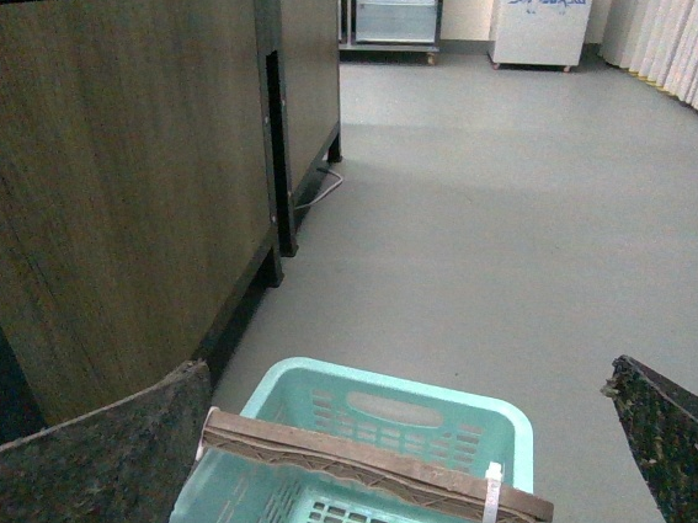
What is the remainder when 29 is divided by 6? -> The remainder is 5.
i need the depth for pixel column 429, row 350 -> That's 82.0 centimeters.
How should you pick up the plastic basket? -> Grip its rim firmly and keep it level.
Which of the wooden cabinet at column 110, row 177 or pixel column 196, row 192 is the shorter distance from the camera? -> It looks like the wooden cabinet at column 110, row 177 is nearer.
How far do you reckon pixel column 292, row 91 is from the wooden cabinet at column 110, row 177? -> 63.7 centimeters
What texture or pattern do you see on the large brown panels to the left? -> They have a dark wood-grain pattern.
Let me know the depth of pixel column 292, row 91. -> The depth is 101.4 centimeters.
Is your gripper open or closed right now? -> My gripper is open, with its two fingers spread wide apart.
